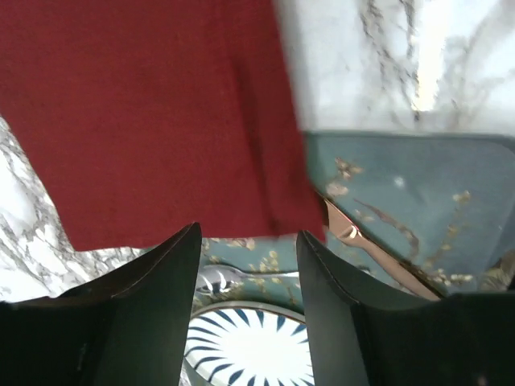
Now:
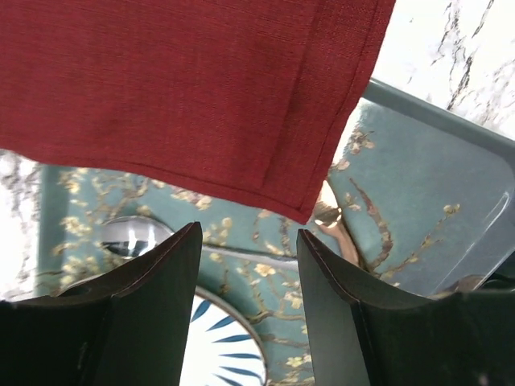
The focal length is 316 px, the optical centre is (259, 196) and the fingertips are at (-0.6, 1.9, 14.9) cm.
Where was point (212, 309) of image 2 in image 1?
[287, 320]
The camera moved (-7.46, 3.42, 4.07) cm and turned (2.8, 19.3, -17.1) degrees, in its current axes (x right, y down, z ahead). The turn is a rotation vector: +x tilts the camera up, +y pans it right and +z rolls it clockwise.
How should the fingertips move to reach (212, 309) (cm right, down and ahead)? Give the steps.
Match in image 1: (287, 320)
Lens distortion: small
Corrected for the turn = (287, 320) rotated by (-2.8, -19.3, 17.1) degrees = (136, 331)
Disparity in x = 136 - 212 = -76 px
Pixels from centre = 136 - 259 = -123 px
Depth = (focal length × move right - pixels from centre × move ahead) / disparity = (316 × (-7.46) - (-123) × 4.07) / (-76) = (-2357.36 - (-500.61)) / (-76) = -1856.75 / (-76) = 24.4 cm
Right of the camera = (x - centre x) × depth / focal length = (212 - 259) × 24.4 / 316 = -3.6 cm
Down from the camera = (y - centre y) × depth / focal length = (309 - 196) × 24.4 / 316 = 8.7 cm
Offset = (right, down, depth) - fingertips = (-3.6, 8.7, 24.4) - (-0.6, 1.9, 14.9) = (-3.0, 6.8, 9.5) cm
Between the fingers? no
